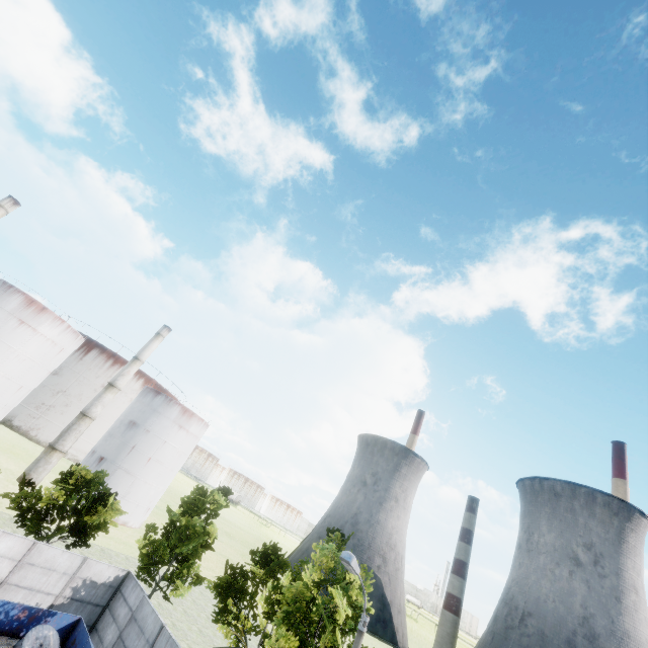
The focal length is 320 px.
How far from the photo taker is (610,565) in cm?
6175

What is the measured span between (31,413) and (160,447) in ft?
136

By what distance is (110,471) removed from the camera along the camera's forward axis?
46094 millimetres

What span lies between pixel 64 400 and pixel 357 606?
82.0 m

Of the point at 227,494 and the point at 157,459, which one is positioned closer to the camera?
the point at 227,494

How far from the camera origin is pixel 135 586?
1912cm

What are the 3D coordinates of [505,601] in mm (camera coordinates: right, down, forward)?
(37408, 57205, 66688)

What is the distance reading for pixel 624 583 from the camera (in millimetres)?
60250

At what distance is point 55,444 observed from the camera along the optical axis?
4106 cm

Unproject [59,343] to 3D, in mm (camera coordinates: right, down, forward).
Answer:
(-34526, 2575, 42250)

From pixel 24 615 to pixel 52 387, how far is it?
73689mm

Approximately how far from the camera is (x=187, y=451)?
53.6 meters

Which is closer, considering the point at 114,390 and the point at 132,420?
the point at 114,390

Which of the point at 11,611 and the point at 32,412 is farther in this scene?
the point at 32,412

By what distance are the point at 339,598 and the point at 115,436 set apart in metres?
47.1

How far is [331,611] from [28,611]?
13755 mm

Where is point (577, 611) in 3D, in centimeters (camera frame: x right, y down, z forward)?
(4550, 5150, 5812)

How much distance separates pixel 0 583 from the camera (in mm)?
16031

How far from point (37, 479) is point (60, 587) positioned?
30367 mm

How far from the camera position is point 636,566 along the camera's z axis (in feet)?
207

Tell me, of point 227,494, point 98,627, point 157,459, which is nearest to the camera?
point 98,627

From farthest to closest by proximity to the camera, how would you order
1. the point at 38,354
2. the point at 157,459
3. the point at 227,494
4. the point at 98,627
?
the point at 157,459 > the point at 38,354 > the point at 227,494 > the point at 98,627

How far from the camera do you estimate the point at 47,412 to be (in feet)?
229
